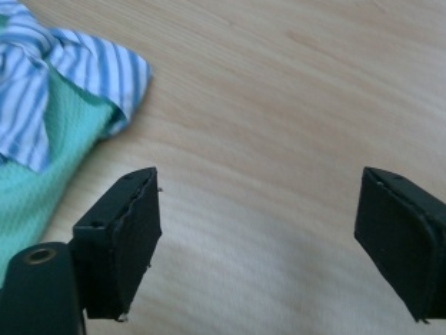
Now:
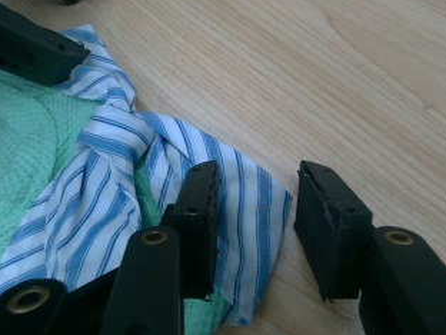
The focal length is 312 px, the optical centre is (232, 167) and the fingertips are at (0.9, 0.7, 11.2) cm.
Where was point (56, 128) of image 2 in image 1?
out of view
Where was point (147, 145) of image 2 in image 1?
[50, 44]
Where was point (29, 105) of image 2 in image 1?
out of view
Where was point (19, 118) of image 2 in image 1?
out of view
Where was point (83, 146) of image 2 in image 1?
[2, 41]
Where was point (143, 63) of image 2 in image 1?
[47, 10]
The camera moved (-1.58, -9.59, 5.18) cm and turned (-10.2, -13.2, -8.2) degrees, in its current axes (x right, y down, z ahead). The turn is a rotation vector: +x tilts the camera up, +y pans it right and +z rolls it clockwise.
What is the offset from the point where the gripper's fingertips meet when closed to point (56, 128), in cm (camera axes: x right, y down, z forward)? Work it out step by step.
Same point in image 1: out of view, so can't triangulate
Depth ≈ 12.6 cm
Right of the camera = (x - centre x) × depth / focal length = (56 - 232) × 12.6 / 312 = -7.1 cm
Down from the camera = (y - centre y) × depth / focal length = (128 - 167) × 12.6 / 312 = -1.6 cm
From the fingertips = (right, down, depth) - fingertips = (-7.1, -1.6, 12.6) - (0.9, 0.7, 11.2) = (-8.0, -2.3, 1.4) cm
Would closing now pinch that exact spot? no
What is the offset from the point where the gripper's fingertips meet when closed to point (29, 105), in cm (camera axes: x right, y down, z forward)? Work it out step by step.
Same point in image 1: out of view, so can't triangulate
Depth ≈ 13.0 cm
Right of the camera = (x - centre x) × depth / focal length = (29 - 232) × 13.0 / 312 = -8.5 cm
Down from the camera = (y - centre y) × depth / focal length = (105 - 167) × 13.0 / 312 = -2.6 cm
From the fingertips = (right, down, depth) - fingertips = (-8.5, -2.6, 13.0) - (0.9, 0.7, 11.2) = (-9.4, -3.3, 1.8) cm
Would closing now pinch that exact spot? no
